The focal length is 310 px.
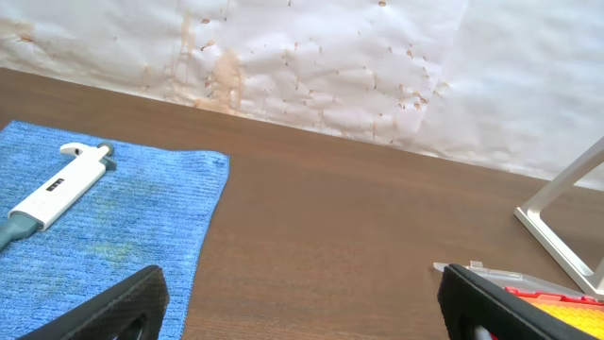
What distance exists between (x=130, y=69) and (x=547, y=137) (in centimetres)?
84.9

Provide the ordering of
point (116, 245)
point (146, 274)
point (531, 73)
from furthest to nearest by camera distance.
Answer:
1. point (531, 73)
2. point (116, 245)
3. point (146, 274)

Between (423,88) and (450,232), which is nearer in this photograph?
(450,232)

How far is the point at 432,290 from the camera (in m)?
0.33

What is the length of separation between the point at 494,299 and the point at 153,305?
92 millimetres

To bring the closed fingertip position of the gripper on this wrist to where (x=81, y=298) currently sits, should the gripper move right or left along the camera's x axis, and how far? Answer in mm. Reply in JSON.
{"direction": "left", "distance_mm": 169}

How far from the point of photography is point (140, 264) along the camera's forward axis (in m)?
0.28

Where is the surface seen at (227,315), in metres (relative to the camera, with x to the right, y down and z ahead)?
(-0.056, 0.121, 0.255)

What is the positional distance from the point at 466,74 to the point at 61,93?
74.0 cm

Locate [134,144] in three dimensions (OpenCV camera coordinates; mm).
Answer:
(-232, -38, 440)

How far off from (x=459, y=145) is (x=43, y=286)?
689 millimetres

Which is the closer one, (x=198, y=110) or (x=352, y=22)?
(x=352, y=22)

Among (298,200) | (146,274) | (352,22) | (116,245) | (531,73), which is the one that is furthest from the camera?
(531,73)

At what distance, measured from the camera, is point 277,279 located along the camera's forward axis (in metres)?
0.30

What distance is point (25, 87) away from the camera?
20.88 inches

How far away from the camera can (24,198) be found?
0.31 meters

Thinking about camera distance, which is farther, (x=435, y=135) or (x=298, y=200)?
(x=435, y=135)

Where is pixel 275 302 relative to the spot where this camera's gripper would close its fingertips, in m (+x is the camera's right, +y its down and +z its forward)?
(-0.018, 0.083, 0.179)

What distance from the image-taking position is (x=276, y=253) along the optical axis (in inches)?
12.81

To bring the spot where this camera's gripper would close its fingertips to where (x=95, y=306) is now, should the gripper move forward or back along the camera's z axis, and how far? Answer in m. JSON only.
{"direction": "back", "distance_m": 0.025}

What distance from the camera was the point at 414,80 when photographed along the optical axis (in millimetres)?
576

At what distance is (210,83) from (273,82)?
0.12 meters

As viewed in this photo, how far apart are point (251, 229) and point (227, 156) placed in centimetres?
14.5

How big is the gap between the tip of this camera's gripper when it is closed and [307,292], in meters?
0.21

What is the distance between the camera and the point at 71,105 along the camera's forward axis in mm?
507

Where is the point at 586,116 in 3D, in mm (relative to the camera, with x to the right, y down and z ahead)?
(584, -109, 608)

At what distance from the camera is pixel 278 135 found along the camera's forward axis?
0.57 meters
